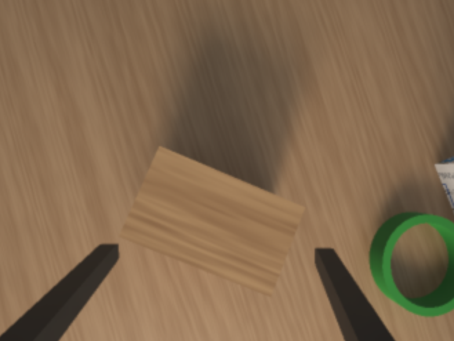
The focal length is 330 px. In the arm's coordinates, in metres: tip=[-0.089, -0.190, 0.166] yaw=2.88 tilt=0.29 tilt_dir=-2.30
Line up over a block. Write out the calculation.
Block: pixel (213, 221)
Spot straight below the gripper: (209, 216)
Offset right in the image ≈ 0.003 m
Offset up in the image ≈ -0.003 m
Image right, in the arm's axes = (cos(yaw), sin(yaw)) = (cos(2.88), sin(2.88)) = (-0.966, 0.259)
Image up, in the arm's axes = (-sin(yaw), cos(yaw)) = (-0.259, -0.966)
Move = offset right × image right + offset up × image up = 0.003 × (-0.966, 0.259) + (-0.003) × (-0.259, -0.966) = (-0.002, 0.004) m
New position = tip + move = (-0.089, -0.190) + (-0.002, 0.004) = (-0.091, -0.186) m
Length of the move = √((-0.002)² + 0.004²) = 0.004 m
Lined up before moving (within 0.02 m)? 0.004 < 0.02, so yes
